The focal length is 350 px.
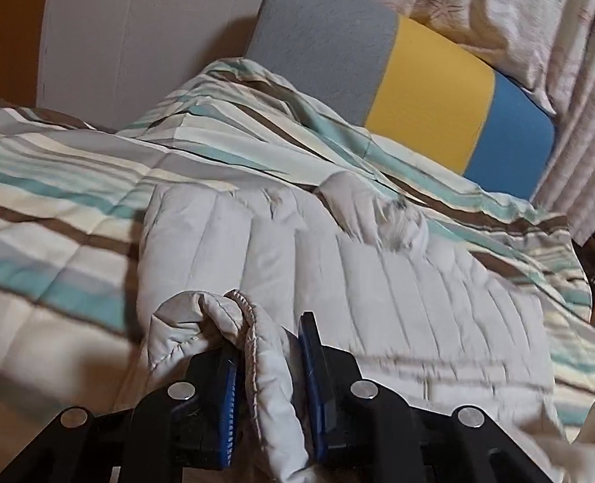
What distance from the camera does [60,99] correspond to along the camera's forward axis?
4.034 feet

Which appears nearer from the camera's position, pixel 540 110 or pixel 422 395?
pixel 422 395

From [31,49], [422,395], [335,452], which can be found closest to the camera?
[335,452]

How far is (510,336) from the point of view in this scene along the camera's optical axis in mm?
398

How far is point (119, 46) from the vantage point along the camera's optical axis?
1115 millimetres

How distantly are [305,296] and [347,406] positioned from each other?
238 mm

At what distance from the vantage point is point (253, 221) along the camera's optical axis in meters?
0.363

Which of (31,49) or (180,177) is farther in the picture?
(31,49)

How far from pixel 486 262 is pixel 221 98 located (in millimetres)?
621

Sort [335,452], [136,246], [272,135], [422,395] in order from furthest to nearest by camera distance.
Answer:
1. [272,135]
2. [136,246]
3. [422,395]
4. [335,452]

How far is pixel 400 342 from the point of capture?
0.319 m

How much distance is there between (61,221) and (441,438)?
363 mm

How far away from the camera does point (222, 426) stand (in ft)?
0.229

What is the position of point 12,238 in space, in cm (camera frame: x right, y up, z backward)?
(-27.4, 0.2, -26.0)

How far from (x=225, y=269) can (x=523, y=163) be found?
124.5cm

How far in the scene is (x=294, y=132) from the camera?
73.3 centimetres

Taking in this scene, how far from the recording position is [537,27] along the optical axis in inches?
32.56

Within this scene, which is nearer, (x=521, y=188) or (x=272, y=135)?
(x=272, y=135)

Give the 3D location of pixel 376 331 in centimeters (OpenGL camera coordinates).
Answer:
(7.4, -8.3, -31.7)

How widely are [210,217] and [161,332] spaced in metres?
0.216

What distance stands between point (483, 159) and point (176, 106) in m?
0.968

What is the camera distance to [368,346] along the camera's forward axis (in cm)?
29.7

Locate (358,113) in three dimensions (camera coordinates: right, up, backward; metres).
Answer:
(0.178, 0.367, -0.958)
